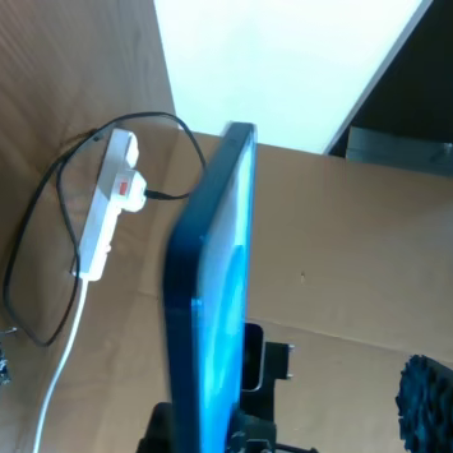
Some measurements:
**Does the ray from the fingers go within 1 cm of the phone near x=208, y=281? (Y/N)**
N

